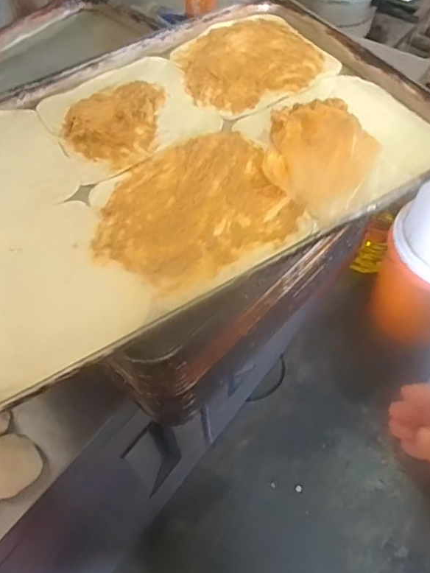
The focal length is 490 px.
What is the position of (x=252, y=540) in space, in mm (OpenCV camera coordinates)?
(93, 648, 1270)

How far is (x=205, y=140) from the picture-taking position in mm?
576

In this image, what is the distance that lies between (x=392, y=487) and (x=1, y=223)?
121.1 centimetres

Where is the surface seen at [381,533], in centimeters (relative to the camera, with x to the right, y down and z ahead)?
(40.4, 60.5, 123.6)

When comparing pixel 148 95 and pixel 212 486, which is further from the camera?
pixel 212 486

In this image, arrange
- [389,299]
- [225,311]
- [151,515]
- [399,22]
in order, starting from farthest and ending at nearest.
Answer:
[399,22]
[389,299]
[151,515]
[225,311]

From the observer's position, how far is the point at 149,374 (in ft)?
1.481

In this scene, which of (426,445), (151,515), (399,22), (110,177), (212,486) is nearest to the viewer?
(426,445)

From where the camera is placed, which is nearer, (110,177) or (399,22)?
(110,177)

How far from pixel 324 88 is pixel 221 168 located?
0.612 feet

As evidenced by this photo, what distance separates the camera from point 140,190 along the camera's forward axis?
0.539m

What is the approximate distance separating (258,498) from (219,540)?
0.146 metres

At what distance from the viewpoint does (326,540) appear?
1.258m

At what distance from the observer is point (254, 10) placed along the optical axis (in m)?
0.726

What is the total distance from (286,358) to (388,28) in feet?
4.109

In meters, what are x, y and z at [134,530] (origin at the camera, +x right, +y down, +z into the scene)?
(-0.175, 0.524, 1.057)

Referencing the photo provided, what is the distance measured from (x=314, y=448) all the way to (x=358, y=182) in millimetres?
1047

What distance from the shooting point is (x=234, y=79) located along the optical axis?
64.1cm

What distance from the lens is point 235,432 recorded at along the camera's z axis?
137.2cm

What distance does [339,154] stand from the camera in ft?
1.776

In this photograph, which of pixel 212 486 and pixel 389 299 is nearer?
pixel 212 486

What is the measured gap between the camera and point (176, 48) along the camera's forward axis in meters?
0.684

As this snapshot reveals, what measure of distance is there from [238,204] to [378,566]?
1083 mm
